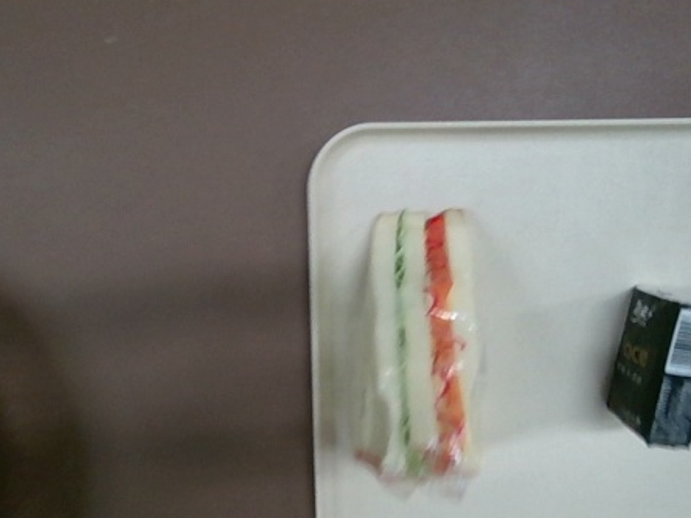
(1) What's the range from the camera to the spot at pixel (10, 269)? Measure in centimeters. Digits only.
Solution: 35.0
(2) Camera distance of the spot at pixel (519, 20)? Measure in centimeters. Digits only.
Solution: 33.0
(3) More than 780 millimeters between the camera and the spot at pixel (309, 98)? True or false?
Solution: false
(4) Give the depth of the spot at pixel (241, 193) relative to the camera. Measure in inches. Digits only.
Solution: 13.5
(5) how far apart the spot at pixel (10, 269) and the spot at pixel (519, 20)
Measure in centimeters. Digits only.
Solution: 31.8
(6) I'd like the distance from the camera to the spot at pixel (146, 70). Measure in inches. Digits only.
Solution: 13.3
